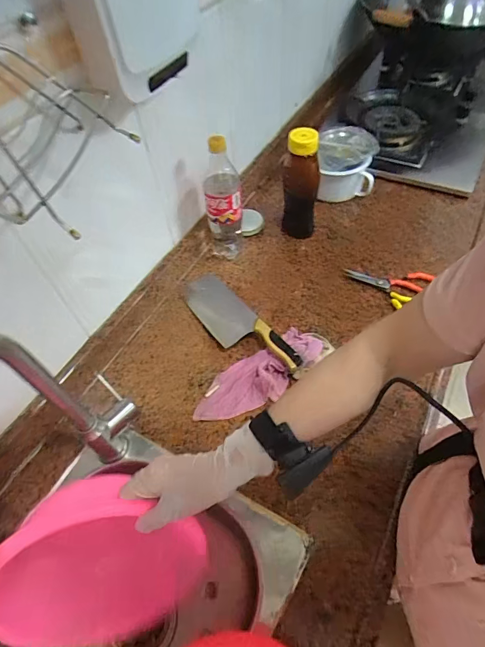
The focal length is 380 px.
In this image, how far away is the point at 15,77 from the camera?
1.257 feet

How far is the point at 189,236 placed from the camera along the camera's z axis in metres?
0.774

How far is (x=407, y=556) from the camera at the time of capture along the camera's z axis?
1.332 ft

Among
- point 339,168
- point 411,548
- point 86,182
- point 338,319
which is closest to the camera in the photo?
point 411,548

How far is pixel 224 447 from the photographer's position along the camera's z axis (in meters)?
0.429

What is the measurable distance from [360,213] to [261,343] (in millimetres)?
422

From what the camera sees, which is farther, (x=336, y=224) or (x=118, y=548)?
(x=336, y=224)

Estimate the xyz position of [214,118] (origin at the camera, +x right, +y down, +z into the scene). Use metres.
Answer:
(-0.089, -0.648, 1.195)

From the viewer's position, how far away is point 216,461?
41.6 cm

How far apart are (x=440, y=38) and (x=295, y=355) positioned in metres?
0.994

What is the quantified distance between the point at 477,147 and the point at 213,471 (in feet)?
4.414

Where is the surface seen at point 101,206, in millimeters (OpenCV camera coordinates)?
(-241, -200, 646)

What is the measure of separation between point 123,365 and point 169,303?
0.497ft

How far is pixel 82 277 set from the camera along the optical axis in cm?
73.8

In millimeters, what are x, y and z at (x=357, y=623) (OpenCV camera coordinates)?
(136, 354, 446)

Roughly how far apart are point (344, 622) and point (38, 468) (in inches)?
18.54

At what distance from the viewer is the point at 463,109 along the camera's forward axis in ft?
3.418

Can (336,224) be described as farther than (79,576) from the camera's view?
Yes

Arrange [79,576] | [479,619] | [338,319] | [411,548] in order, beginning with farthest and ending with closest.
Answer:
[338,319], [79,576], [411,548], [479,619]

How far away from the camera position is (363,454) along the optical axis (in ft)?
1.850

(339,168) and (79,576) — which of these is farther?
(339,168)

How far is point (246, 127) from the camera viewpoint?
133.5 centimetres

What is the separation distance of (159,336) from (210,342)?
0.098m
